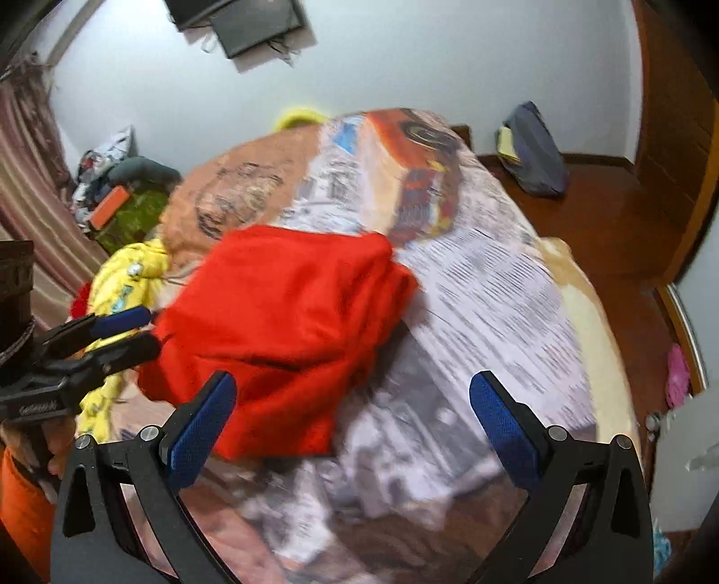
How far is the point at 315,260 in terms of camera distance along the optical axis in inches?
9.66

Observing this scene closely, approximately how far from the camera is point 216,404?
0.291 feet

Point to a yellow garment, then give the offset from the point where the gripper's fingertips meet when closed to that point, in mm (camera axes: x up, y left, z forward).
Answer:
(121, 288), offset (57, 531, 348)

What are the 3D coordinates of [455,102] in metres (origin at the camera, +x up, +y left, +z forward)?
(0.954, -0.515, 1.039)

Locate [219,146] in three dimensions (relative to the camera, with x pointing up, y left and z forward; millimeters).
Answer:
(854, 740, 1275)

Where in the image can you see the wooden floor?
(620, 224)

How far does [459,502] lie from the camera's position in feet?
0.473

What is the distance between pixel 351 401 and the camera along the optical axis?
0.764 feet

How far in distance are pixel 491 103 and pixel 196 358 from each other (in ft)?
5.055

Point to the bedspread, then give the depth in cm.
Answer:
(485, 288), 25.9 cm

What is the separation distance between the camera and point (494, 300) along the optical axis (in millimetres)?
244

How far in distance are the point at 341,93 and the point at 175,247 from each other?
1058mm

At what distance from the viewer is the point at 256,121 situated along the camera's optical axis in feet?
3.863

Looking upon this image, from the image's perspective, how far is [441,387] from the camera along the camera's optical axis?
0.215 m

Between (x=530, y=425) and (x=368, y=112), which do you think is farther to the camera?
(x=368, y=112)

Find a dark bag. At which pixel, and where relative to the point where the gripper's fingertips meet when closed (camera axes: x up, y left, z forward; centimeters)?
(535, 152), offset (70.3, -85.3, 81.4)

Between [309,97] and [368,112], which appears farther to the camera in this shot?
[309,97]

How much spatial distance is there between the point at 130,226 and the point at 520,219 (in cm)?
173.0

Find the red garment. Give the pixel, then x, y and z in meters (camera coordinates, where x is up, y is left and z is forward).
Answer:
(287, 323), at (-0.021, 0.050, 0.217)

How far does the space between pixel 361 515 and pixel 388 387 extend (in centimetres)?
11.3

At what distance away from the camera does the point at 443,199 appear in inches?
16.31
